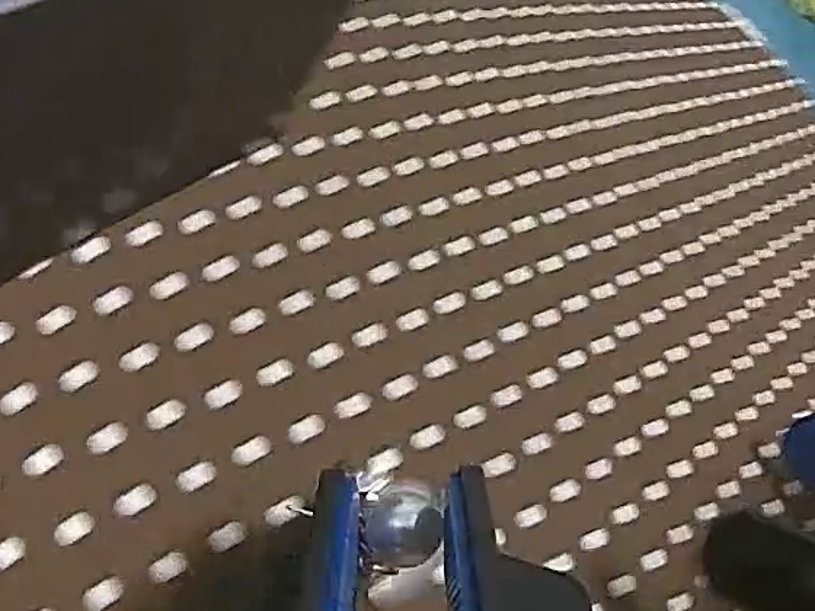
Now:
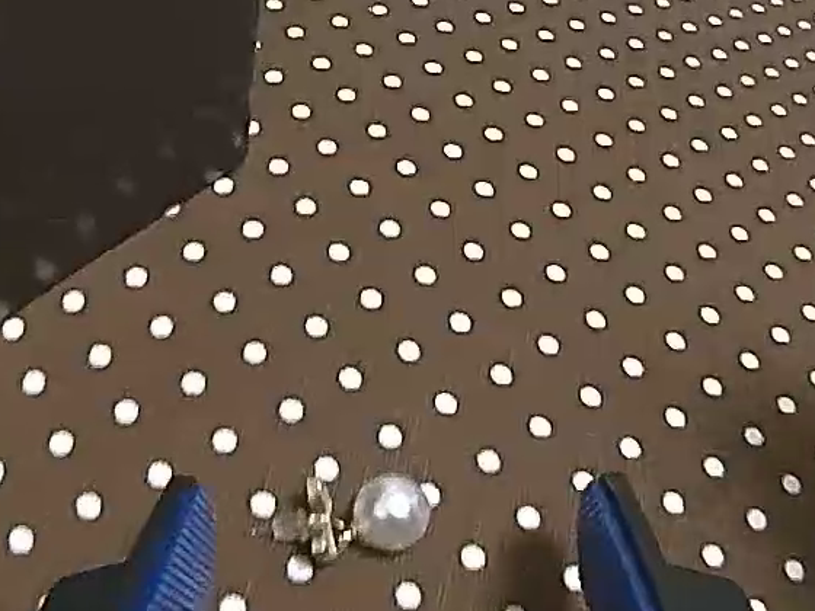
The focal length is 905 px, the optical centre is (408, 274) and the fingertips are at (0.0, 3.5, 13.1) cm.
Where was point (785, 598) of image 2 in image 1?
out of view
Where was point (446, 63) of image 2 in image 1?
[411, 84]
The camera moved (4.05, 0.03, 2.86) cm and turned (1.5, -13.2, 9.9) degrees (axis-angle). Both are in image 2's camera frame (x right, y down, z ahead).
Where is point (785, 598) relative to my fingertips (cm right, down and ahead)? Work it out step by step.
Match in image 1: out of view, so can't triangulate
Depth by eye ≈ 13.6 cm
Right of the camera ≈ 6.4 cm
Down from the camera ≈ 5.5 cm
From the fingertips = (right, down, depth) - fingertips = (6.4, 5.5, 13.6) - (0.0, 3.5, 13.1) = (6.4, 2.0, 0.5) cm
Between the fingers? no
